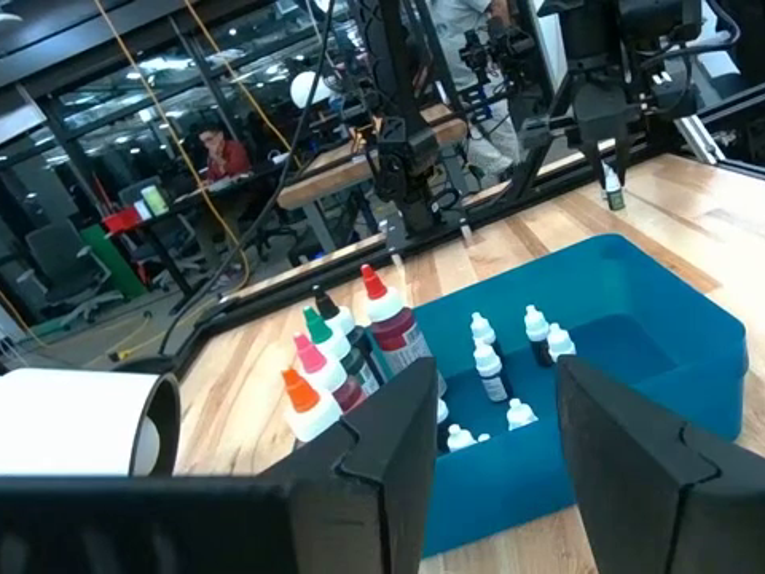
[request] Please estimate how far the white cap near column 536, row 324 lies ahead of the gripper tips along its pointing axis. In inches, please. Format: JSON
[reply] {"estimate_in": 10.4}
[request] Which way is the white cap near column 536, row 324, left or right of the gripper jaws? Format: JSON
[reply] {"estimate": "right"}
